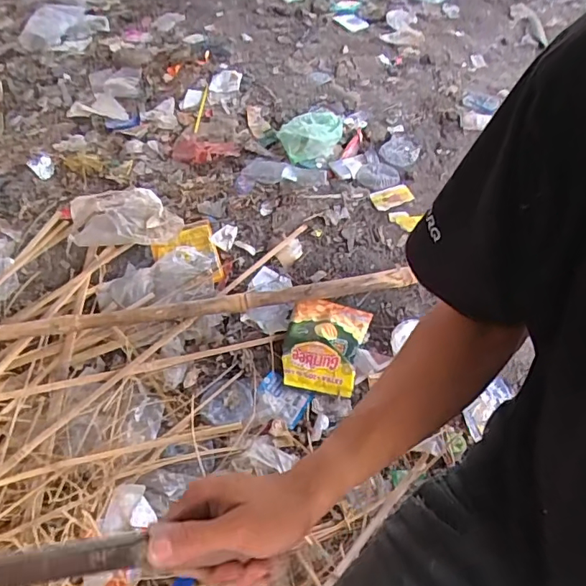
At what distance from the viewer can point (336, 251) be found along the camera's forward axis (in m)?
1.019

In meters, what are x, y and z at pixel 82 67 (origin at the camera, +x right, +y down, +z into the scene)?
(-0.587, -0.632, 1.405)

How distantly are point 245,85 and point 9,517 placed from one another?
1139mm

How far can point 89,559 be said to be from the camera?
322 mm

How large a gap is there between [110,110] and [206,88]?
25.8 centimetres

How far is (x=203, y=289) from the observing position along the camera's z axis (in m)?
0.980

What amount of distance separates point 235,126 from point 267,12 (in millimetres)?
670

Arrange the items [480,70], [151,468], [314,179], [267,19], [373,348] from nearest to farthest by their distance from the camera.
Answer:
[151,468]
[373,348]
[314,179]
[480,70]
[267,19]

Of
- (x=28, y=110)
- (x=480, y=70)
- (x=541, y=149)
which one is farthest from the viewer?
(x=480, y=70)

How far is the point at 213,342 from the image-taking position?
915mm

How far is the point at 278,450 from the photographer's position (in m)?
0.805

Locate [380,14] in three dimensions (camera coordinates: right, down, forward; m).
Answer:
(0.287, -0.914, 1.651)

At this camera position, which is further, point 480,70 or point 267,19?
point 267,19

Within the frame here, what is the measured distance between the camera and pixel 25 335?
86.4cm

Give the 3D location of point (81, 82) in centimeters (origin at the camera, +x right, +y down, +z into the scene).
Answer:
(-57.9, -57.7, 137.5)

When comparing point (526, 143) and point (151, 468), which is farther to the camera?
point (151, 468)

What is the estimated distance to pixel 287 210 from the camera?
108.3 cm

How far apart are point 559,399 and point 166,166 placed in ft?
3.432

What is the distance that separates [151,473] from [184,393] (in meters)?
0.145

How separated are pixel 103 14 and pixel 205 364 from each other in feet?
4.203

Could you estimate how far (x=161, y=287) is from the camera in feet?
3.180

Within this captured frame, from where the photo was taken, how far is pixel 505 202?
320 mm

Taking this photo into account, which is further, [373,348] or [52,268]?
[52,268]
